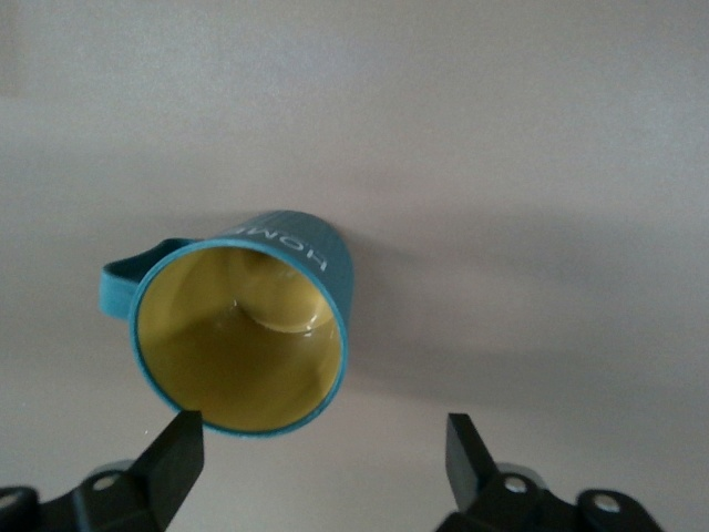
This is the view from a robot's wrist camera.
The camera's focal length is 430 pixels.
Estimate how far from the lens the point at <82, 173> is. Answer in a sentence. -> The camera is 24.7 centimeters from the point at <82, 173>.
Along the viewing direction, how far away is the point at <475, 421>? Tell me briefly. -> Depth: 28.0 centimeters.
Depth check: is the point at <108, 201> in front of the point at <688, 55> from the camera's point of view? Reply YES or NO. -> NO
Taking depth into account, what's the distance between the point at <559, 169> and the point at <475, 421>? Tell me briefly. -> Straight line: 16.5 centimeters.
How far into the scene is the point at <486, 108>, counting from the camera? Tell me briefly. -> Roughly 22.6 centimeters from the viewpoint.
